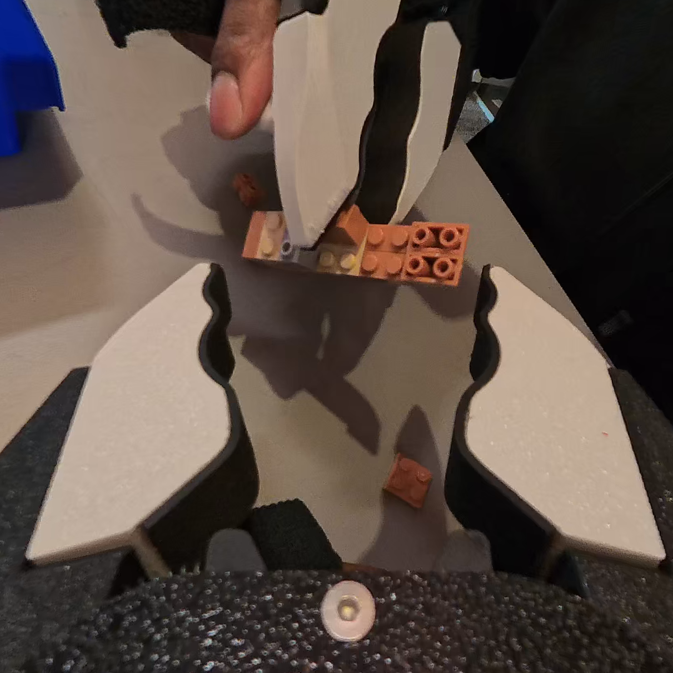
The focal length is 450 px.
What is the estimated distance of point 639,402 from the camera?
0.079 meters

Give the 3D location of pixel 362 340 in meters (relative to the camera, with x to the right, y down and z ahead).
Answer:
(0.014, 0.001, 0.212)

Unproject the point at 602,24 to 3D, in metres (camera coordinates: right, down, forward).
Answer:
(0.160, -0.187, 0.247)

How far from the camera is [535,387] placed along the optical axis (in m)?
0.082

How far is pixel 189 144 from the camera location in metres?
0.241

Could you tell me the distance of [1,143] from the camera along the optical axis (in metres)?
0.193

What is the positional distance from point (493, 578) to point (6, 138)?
240mm

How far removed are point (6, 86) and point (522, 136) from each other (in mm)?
295

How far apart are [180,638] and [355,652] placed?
1.8cm

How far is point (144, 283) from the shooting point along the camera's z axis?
0.192 meters

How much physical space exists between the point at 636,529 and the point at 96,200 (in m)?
0.226

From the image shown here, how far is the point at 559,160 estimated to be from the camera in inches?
10.86

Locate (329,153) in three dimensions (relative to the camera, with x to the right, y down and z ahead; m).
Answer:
(-0.001, -0.048, 0.113)

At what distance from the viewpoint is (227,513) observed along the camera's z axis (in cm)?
7.5

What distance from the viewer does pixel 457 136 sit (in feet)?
1.095

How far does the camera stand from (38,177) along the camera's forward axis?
0.662 ft

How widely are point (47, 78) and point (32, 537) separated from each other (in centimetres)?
18.6
